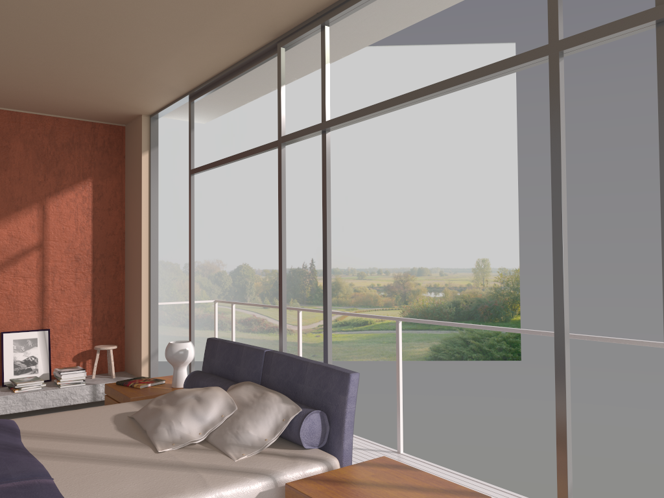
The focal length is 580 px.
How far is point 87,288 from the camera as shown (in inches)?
255

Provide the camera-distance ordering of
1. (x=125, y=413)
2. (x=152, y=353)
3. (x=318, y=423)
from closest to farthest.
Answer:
(x=318, y=423) < (x=125, y=413) < (x=152, y=353)

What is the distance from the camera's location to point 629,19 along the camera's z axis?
86.7 inches

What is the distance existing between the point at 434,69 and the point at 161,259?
1348 centimetres

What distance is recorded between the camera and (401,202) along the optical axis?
75.7 ft

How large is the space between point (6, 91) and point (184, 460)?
14.5 feet

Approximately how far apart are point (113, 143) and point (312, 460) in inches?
205

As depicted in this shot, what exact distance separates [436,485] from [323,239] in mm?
1857

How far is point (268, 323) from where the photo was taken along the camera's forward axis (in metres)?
23.2

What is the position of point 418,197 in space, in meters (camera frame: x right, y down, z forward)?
(3.47, -2.07, 23.05)

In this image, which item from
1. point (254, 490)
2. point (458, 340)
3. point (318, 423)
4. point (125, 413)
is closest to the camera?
point (254, 490)

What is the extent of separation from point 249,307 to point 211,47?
762 inches

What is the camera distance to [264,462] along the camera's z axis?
2.64 m

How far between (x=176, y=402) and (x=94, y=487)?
0.83 m

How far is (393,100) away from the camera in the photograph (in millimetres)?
3246

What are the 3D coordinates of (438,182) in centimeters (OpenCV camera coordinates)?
(427, -266, 2303)

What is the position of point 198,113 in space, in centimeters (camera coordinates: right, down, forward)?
(-146, -149, 632)

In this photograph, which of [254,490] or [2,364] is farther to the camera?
[2,364]

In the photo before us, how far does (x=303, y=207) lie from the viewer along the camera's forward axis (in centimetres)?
2326

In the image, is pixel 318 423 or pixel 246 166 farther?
pixel 246 166

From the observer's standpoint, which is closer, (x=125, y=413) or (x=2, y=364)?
(x=125, y=413)

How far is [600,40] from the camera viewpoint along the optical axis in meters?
2.31

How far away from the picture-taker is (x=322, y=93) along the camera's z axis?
3.86 meters
